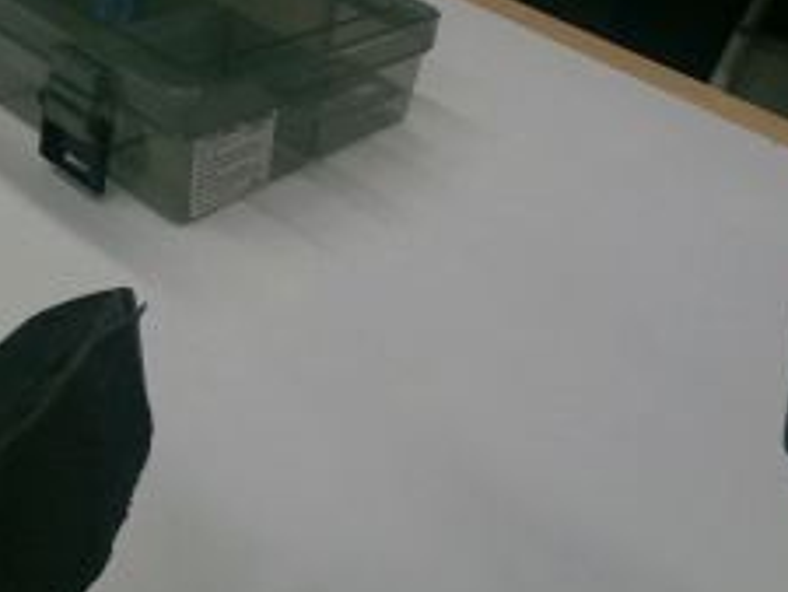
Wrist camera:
### Taking depth into account, what's the distance between the white label near (232, 152) and the black latch near (75, 127)?
Roughly 46 millimetres.

### What would the black latch near (75, 127) measure tip to tip?
Roughly 40 millimetres.

